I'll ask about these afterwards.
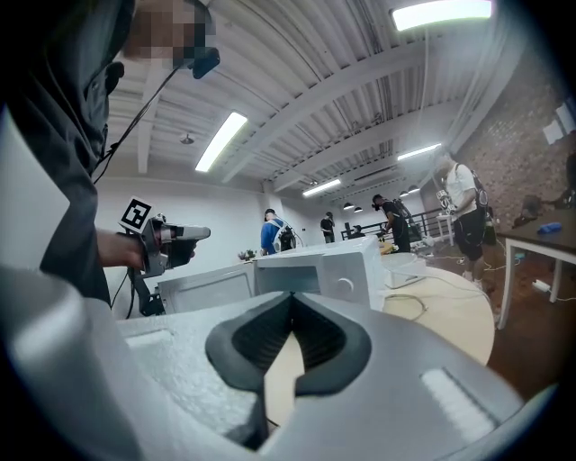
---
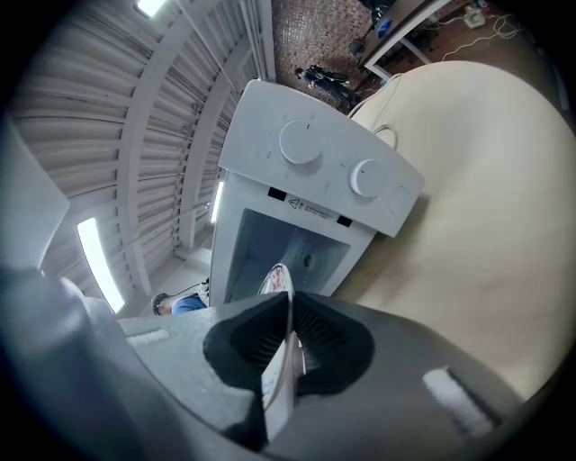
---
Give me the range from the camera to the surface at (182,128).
about 167 centimetres

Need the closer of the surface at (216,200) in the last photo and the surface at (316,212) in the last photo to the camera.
the surface at (316,212) in the last photo

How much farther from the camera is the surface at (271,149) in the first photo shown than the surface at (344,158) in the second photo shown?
244 centimetres

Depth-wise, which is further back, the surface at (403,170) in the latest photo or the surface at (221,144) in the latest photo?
the surface at (221,144) in the latest photo

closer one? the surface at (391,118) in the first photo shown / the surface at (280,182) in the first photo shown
the surface at (391,118) in the first photo shown

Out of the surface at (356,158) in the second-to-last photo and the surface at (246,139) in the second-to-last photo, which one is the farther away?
the surface at (356,158) in the second-to-last photo

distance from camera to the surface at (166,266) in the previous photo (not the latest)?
about 23 centimetres

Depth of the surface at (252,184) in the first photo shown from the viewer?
about 358 centimetres

